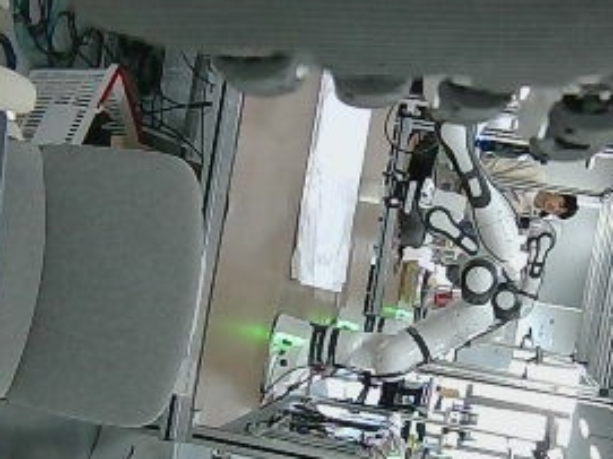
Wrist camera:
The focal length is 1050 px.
The depth at the spot at <100, 387> is 1.27 m.
The camera is separated from the spot at <107, 172> by 1.28 m.
The direct distance between the spot at <152, 159> and the spot at <107, 172> works out to 0.06 m.
The actual distance between the spot at <333, 16> and the spot at <163, 351> is close to 1.16 m.
The distance between the lens and the spot at <152, 159> is 1.27 m.
The spot at <333, 16> sits 0.11 m from the camera.
